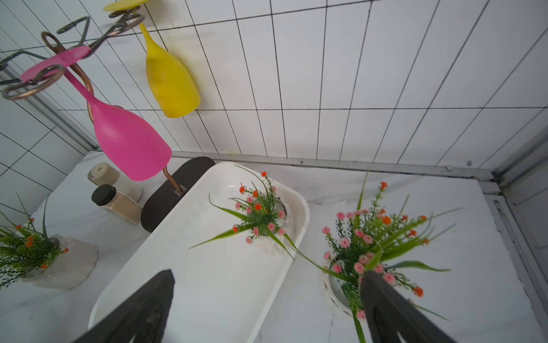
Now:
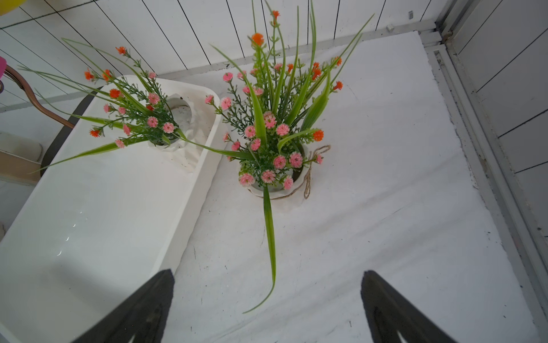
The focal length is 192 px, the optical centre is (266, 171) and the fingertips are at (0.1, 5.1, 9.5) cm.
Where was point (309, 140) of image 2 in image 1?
[407, 290]
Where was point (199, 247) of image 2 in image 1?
[267, 332]
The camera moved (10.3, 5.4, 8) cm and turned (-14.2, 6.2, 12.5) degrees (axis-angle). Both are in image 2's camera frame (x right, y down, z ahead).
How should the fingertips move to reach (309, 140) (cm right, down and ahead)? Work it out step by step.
In image 1: (407, 290)
Lens distortion: small
With the camera's turn undone = (407, 290) rotated by (14.2, -6.2, -12.5) degrees = (381, 202)
Disparity in x = 381 - 309 = 72 px
Pixels from centre = 381 - 266 = 115 px
Depth = (focal length * move right - pixels from centre * move ahead) / disparity = (192 * 10.3 - 115 * 8) / 72 = (1977.6 - 920) / 72 = 1057.6 / 72 = 14.7 cm
Right of the camera ≈ 3.3 cm
Down from the camera ≈ -2.2 cm
Offset = (right, down, depth) - fingertips = (3.3, -2.2, 14.7) - (0.1, 5.1, 9.5) = (3.2, -7.3, 5.2) cm
Would the fingertips close on that exact spot? no
